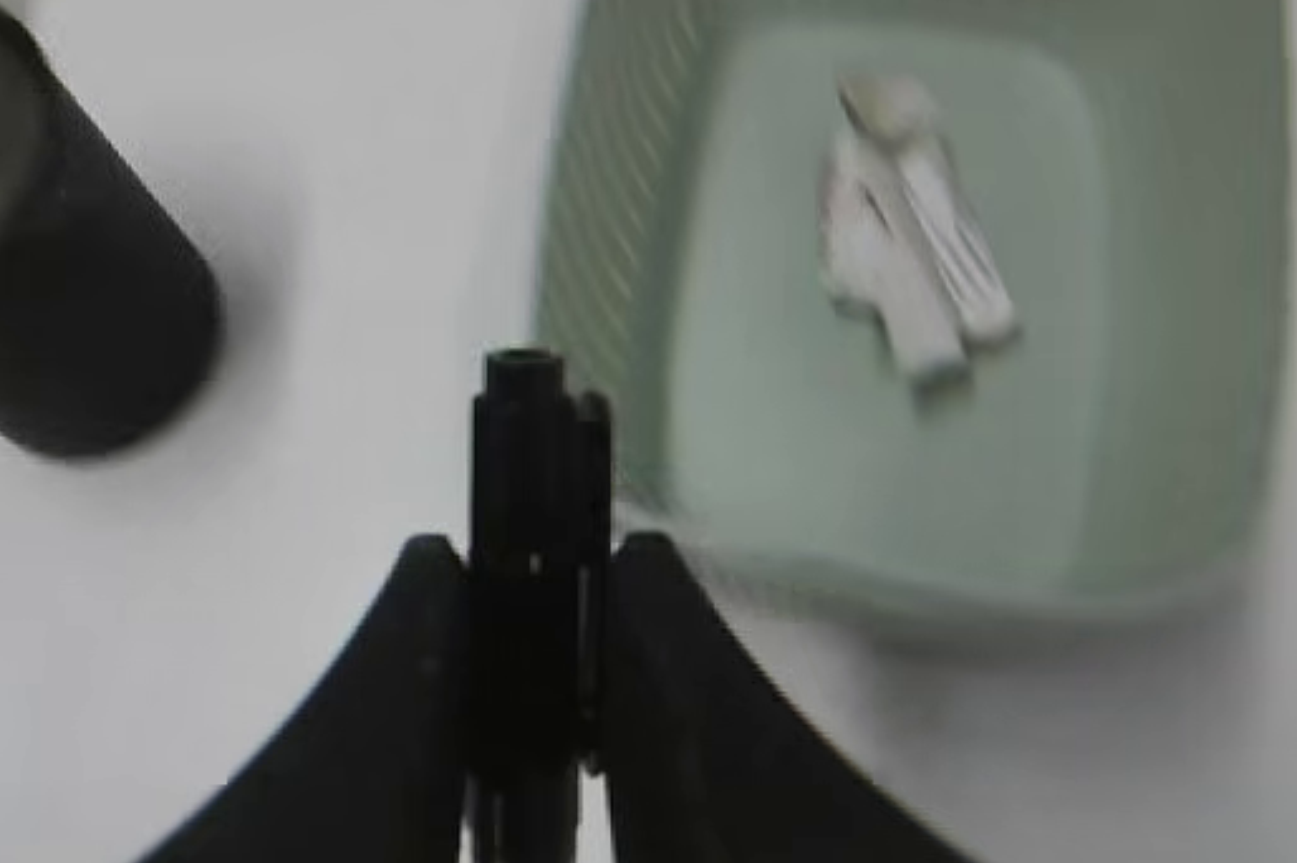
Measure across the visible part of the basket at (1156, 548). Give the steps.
Physical size: about 16.3 cm
Edges: (546, 225), (1288, 225)
Size in the image = 1288 - 546 = 742 px
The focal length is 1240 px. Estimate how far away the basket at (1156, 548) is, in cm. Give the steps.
Depth = focal length * physical size / size in the image = 1240 * 16.3 / 742 = 27.2 cm
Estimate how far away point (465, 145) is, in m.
0.363
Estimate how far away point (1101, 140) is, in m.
0.335
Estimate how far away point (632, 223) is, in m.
0.315
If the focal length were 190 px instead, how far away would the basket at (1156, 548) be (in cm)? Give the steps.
Depth = focal length * physical size / size in the image = 190 * 16.3 / 742 = 4.2 cm
